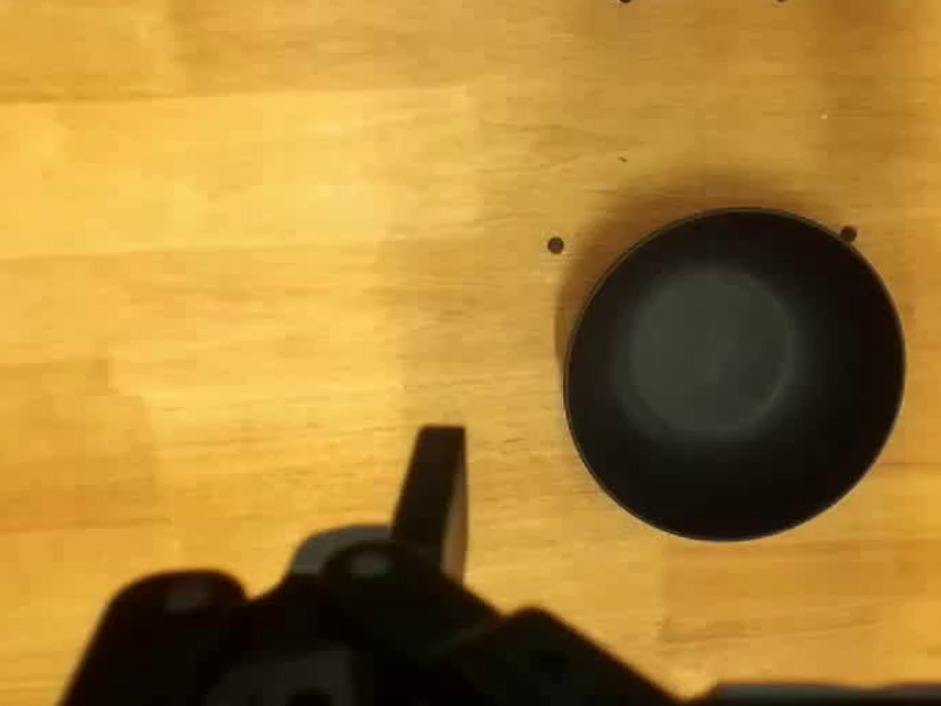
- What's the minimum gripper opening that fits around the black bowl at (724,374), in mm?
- 172 millimeters
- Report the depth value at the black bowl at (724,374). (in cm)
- 56.4 centimeters
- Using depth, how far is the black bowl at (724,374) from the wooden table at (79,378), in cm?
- 35.2 centimeters
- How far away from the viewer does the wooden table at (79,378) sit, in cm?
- 55.2 centimeters
